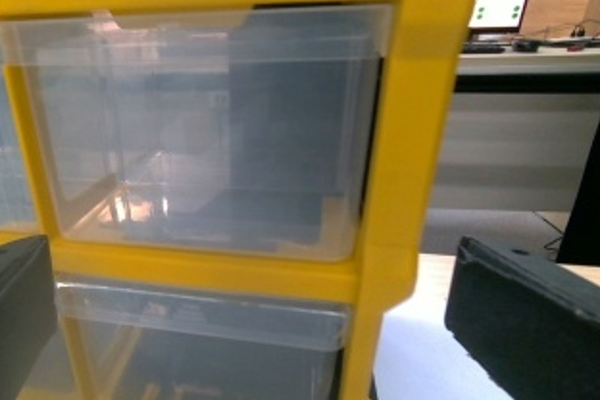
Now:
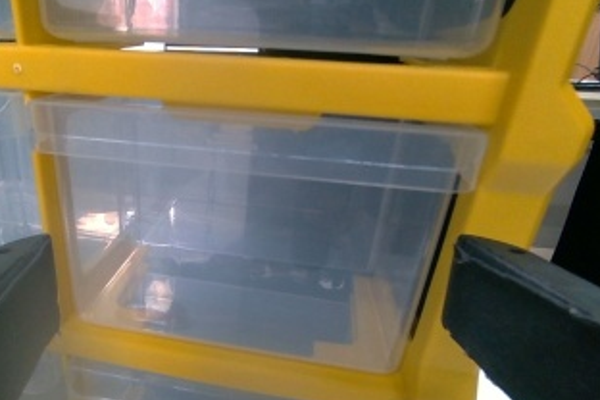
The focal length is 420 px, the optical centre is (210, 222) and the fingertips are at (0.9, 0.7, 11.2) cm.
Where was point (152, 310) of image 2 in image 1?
[133, 227]
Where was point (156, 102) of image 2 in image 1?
[105, 13]
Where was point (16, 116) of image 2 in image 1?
out of view
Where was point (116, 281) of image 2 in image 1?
[99, 209]
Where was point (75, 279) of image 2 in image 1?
[58, 201]
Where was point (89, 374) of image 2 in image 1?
[76, 287]
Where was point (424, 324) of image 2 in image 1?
[366, 207]
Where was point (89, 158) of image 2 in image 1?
[55, 67]
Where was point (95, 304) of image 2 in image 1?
[78, 225]
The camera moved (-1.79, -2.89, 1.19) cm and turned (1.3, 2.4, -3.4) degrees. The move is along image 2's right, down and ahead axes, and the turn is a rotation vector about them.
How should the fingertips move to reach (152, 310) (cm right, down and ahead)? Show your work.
Same point in image 1: (133, 227)
Lens distortion: small
Corrected for the turn = (133, 227) rotated by (-1.3, -2.4, 3.4) degrees = (114, 231)
Shift in y = 231 - 310 = -79 px
Pixels from centre = 231 - 222 = 9 px
Depth = (focal length * move down - pixels from centre * move ahead) / shift = (420 * (-2.89) - 9 * 1.19) / (-79) = (-1213.8 - 10.71) / (-79) = -1224.51 / (-79) = 15.5 cm
Right of the camera = (x - centre x) * depth / focal length = (152 - 210) * 15.5 / 420 = -2.1 cm
Down from the camera = (y - centre y) * depth / focal length = (310 - 222) * 15.5 / 420 = 3.2 cm
From the fingertips = (right, down, depth) - fingertips = (-2.1, 3.2, 15.5) - (0.9, 0.7, 11.2) = (-3.0, 2.5, 4.3) cm
Is that point where the fingertips would close? no
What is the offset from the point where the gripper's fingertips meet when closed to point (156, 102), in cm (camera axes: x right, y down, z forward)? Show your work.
Same point in image 1: (105, 13)
Lens distortion: small
Corrected for the turn = (105, 13) rotated by (-1.3, -2.4, 3.4) degrees = (100, 16)
Shift in y = 16 - 102 = -86 px
Pixels from centre = 16 - 222 = -206 px
Depth = (focal length * move down - pixels from centre * move ahead) / shift = (420 * (-2.89) - (-206) * 1.19) / (-86) = (-1213.8 - (-245.14)) / (-86) = -968.66 / (-86) = 11.3 cm
Right of the camera = (x - centre x) * depth / focal length = (156 - 210) * 11.3 / 420 = -1.5 cm
Down from the camera = (y - centre y) * depth / focal length = (102 - 222) * 11.3 / 420 = -3.2 cm
From the fingertips = (right, down, depth) - fingertips = (-1.5, -3.2, 11.3) - (0.9, 0.7, 11.2) = (-2.4, -3.9, 0.1) cm
Is that point where the fingertips would close? no
